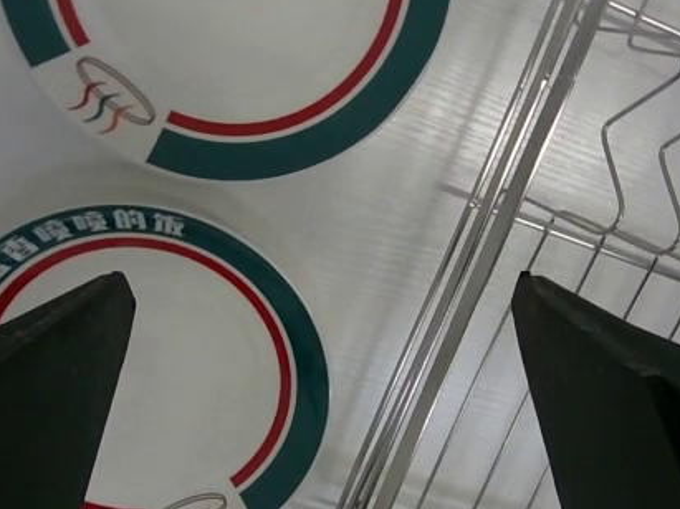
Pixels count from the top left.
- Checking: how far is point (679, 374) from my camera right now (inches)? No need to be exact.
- The camera sees point (679, 374) at a depth of 3 in.
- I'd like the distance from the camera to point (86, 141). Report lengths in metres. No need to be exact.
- The camera sees point (86, 141) at a depth of 0.31 m.
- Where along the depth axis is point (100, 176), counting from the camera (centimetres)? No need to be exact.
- Point (100, 176) appears at a camera distance of 31 cm.
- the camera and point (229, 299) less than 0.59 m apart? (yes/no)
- Yes.
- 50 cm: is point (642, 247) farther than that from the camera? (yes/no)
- No.
